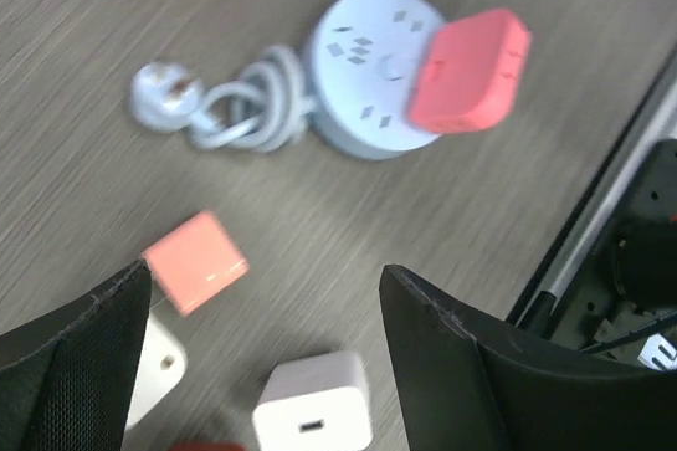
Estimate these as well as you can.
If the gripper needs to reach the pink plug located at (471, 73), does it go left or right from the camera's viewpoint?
right
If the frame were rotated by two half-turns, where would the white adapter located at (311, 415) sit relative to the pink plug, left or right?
left
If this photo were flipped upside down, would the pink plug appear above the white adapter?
no
